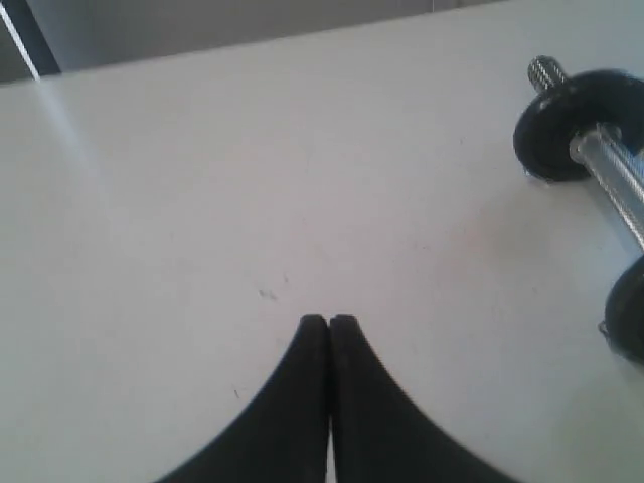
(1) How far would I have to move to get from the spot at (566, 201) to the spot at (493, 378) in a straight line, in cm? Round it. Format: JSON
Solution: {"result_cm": 16}
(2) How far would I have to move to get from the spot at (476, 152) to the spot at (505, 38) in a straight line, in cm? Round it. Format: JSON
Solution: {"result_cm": 24}
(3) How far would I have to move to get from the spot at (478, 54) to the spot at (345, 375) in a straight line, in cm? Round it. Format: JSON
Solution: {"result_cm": 55}
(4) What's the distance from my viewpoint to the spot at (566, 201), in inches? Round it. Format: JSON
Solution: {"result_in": 14}
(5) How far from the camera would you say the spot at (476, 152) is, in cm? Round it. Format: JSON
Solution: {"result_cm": 42}
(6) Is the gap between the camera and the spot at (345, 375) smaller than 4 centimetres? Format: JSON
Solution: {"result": false}
